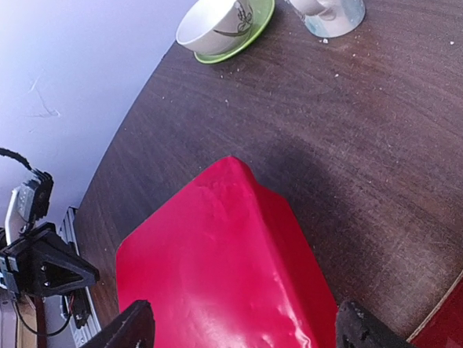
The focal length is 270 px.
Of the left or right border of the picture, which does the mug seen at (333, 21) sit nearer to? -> Right
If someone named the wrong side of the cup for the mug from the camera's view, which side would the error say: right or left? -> Left
